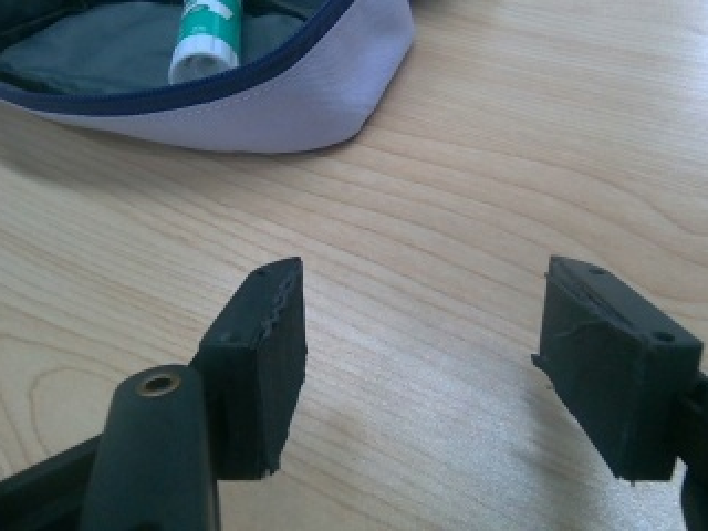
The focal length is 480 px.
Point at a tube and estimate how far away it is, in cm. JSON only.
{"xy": [206, 34], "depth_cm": 18.3}
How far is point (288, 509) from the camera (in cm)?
10.6
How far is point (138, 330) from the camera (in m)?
0.142
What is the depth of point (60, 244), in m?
0.171
